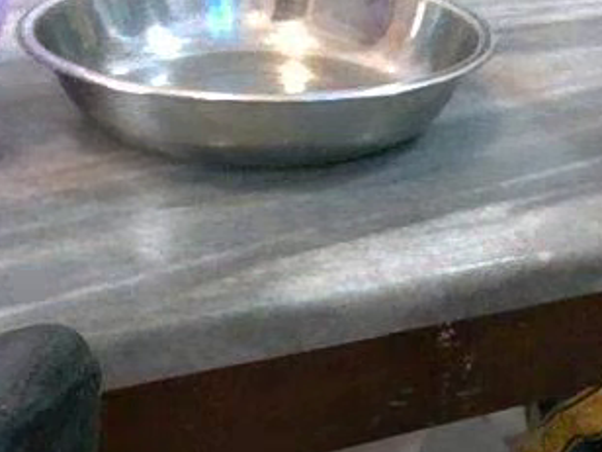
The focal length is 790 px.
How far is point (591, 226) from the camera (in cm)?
22.5
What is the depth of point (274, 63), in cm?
30.3
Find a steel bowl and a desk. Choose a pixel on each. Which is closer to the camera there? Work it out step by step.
Steel bowl: at (258, 57), depth ≈ 30.4 cm
Desk: at (315, 257), depth ≈ 20.7 cm
Comparison: 20.7 < 30.4
Answer: desk
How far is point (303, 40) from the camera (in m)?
0.309
